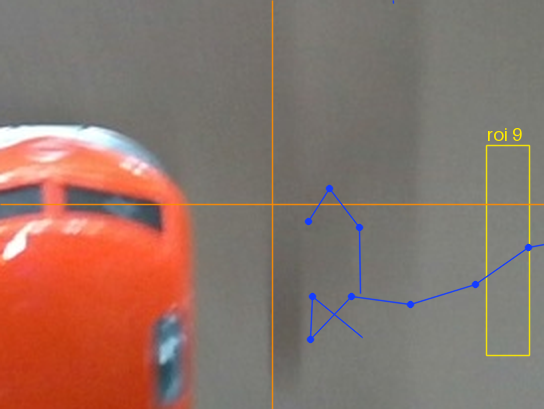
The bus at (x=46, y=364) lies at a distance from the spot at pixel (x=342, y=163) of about 84 mm.
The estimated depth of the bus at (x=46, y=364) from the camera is 122 mm.
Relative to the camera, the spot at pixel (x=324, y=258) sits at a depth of 179 mm.
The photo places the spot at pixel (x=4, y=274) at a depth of 119 mm.
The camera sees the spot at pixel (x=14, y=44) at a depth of 151 mm.
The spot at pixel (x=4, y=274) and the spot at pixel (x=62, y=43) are 57 mm apart.
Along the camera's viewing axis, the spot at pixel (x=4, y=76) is 151 mm out.
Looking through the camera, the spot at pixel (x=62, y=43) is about 154 mm away.
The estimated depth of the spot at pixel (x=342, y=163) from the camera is 177 mm.
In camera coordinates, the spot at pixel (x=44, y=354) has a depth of 122 mm.
